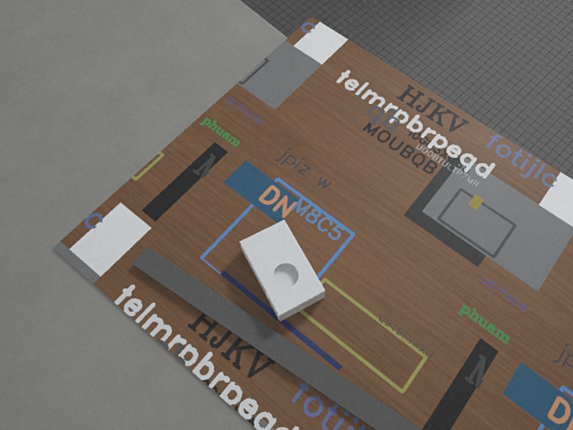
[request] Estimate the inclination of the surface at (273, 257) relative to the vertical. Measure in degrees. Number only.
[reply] 90
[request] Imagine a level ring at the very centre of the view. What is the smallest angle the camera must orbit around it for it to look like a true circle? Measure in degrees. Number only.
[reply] 25
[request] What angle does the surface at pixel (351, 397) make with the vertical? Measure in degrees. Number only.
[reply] 90
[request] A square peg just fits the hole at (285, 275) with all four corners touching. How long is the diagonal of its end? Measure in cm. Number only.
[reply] 2.0
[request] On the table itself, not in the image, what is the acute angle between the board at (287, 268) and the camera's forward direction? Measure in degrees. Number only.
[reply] 23
